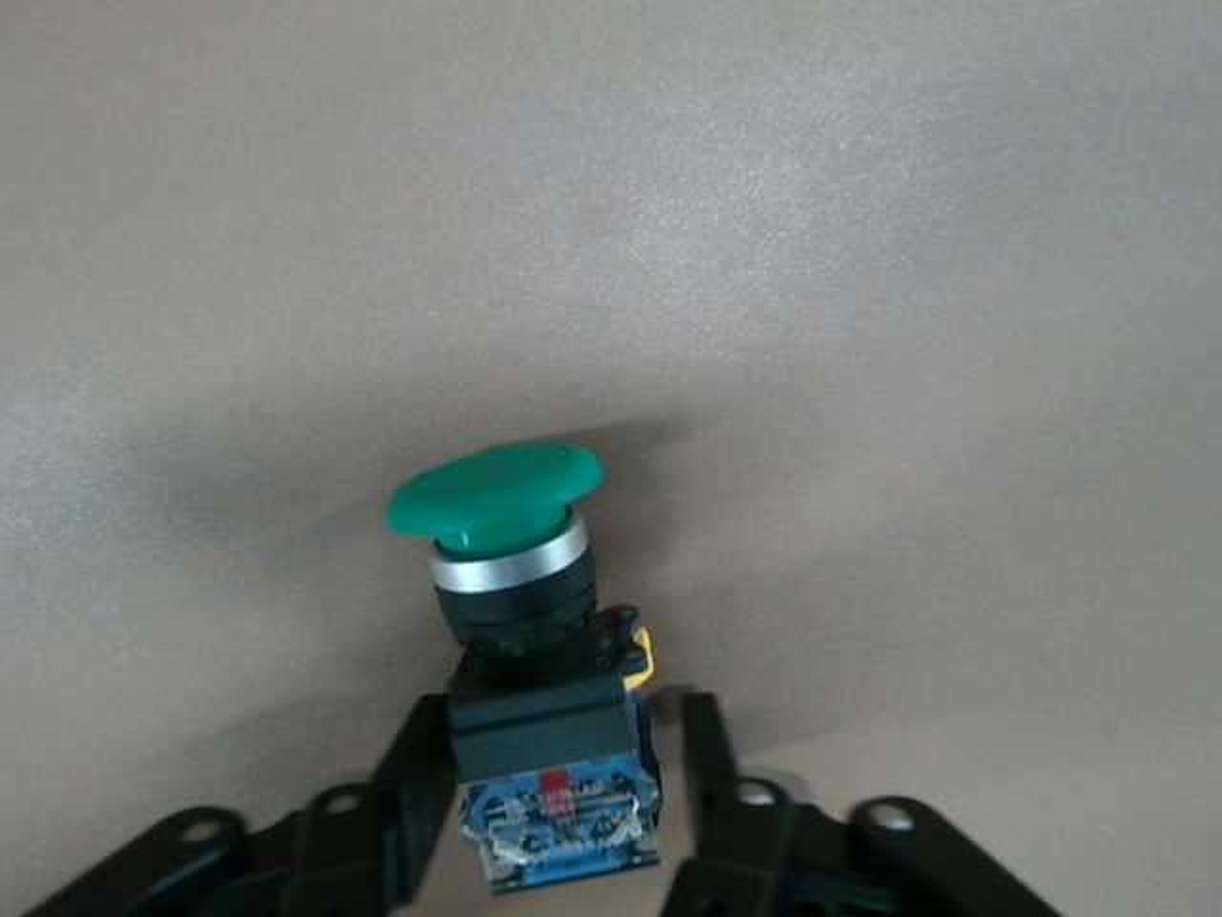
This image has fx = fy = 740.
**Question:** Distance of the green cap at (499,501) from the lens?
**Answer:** Around 126 mm

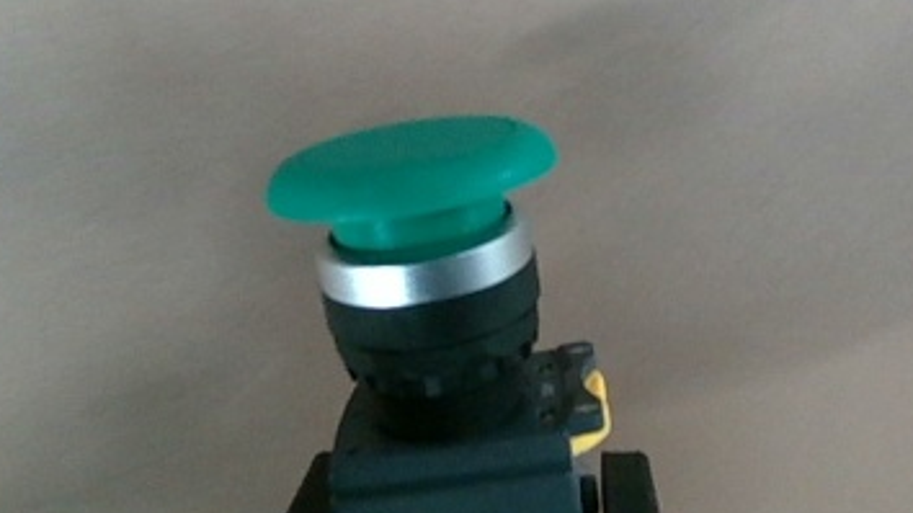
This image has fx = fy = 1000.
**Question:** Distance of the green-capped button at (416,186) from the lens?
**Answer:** Around 126 mm

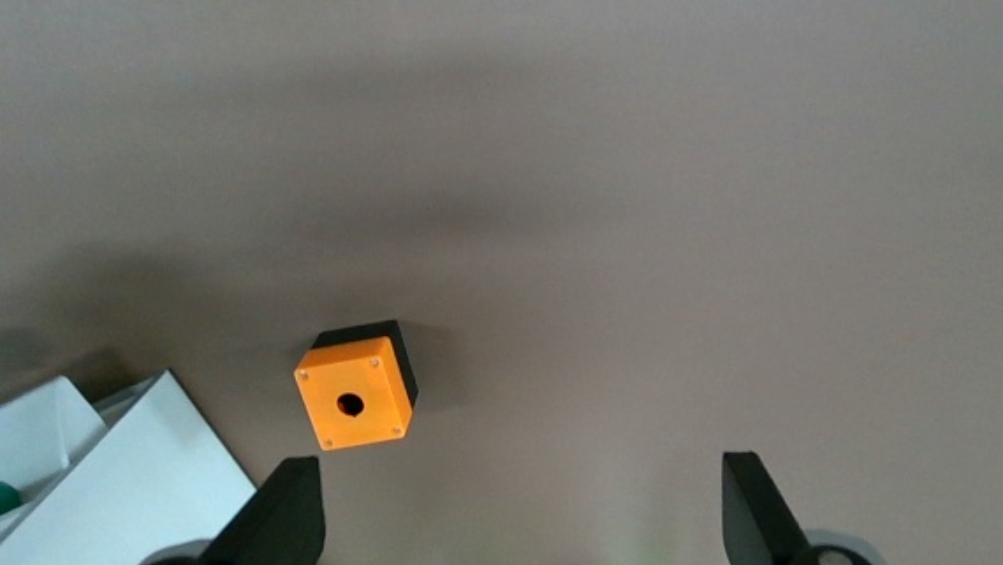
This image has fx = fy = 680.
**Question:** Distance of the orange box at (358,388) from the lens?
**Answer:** Around 538 mm

